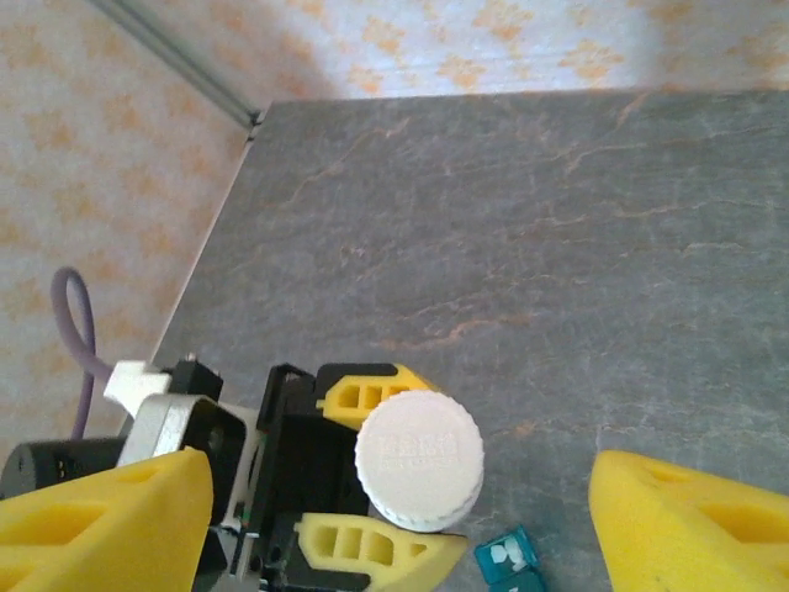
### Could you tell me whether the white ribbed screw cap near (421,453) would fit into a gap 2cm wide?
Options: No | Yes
No

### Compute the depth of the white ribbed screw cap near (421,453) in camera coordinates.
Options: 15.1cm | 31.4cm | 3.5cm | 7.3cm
15.1cm

